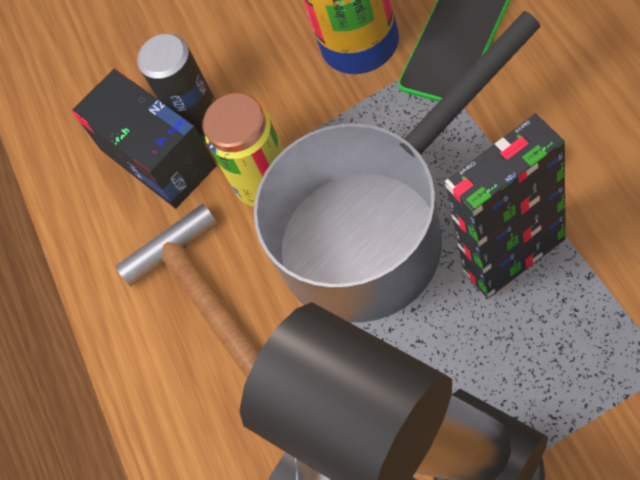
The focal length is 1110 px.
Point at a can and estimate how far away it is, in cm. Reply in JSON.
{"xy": [176, 78], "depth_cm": 109.7}
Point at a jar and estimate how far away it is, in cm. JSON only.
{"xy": [241, 142], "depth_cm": 104.1}
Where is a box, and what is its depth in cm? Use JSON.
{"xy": [510, 205], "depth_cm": 93.3}
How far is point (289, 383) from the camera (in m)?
0.528
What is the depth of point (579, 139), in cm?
111.6
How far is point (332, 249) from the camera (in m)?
1.113
